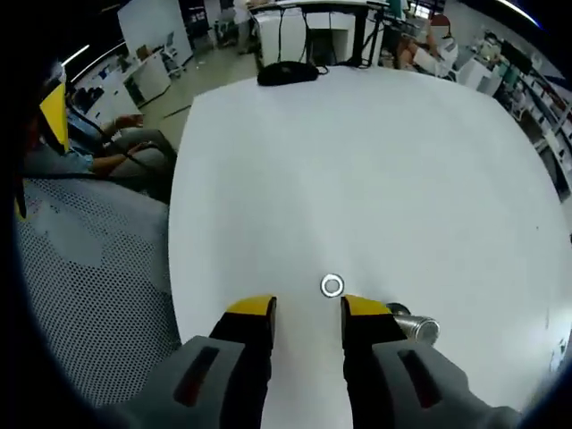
The photo places pixel <381, 74> at a depth of 309 mm.
The depth of pixel <440, 282> is 138 mm.
Measured from the camera, pixel <183, 235> sits behind pixel <233, 314> by 84 mm.
The vector from pixel <233, 314> to pixel <440, 282> has a length of 180 mm.
From the viewpoint, pixel <381, 116> is farther than pixel <296, 285> by approximately 88 mm.
Along the camera's viewing axis, pixel <270, 259> is 157 mm out.
